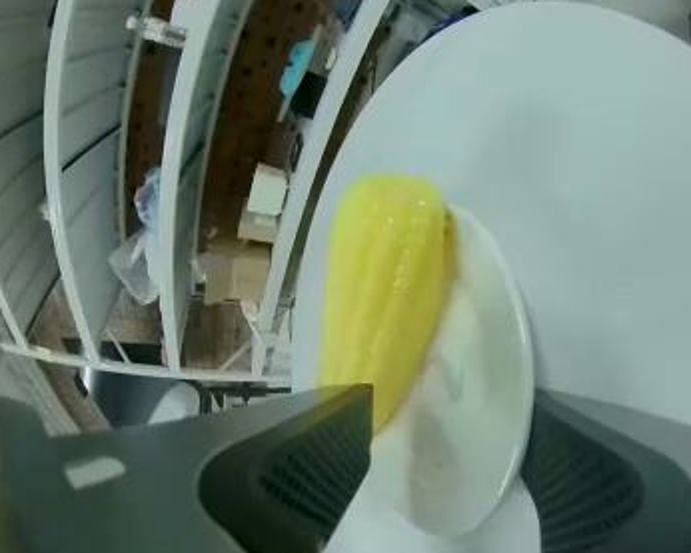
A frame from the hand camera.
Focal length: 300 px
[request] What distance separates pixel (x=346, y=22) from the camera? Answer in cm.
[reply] 83.9 centimeters.
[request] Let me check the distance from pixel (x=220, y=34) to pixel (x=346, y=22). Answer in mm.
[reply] 520 millimeters.
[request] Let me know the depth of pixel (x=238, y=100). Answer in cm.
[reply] 148.5 centimeters.
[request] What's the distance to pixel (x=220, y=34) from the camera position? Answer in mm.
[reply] 994 millimeters.
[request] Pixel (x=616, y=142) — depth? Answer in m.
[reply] 0.069 meters.
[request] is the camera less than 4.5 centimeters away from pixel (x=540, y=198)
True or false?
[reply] False.
